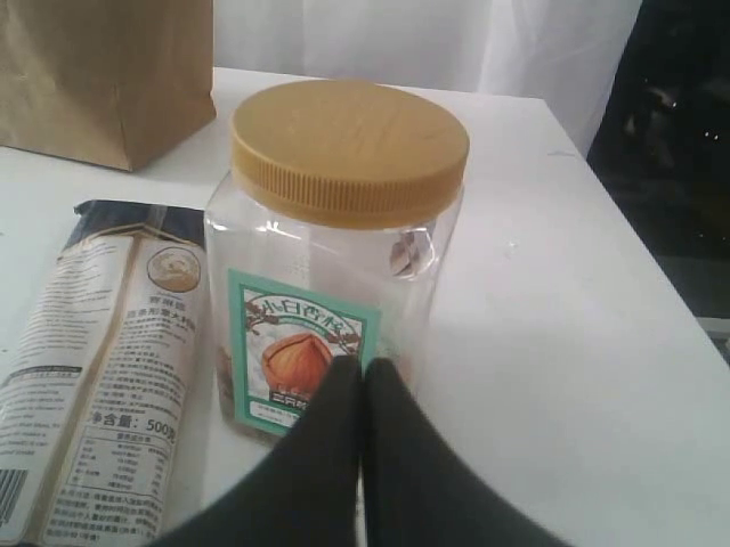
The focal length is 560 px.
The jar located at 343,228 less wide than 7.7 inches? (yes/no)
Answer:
Yes.
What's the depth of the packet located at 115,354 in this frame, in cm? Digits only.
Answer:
27.9
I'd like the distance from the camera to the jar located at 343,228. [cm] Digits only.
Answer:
18.1
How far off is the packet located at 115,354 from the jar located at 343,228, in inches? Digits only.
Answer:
6.4
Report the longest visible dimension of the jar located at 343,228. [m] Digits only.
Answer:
0.164
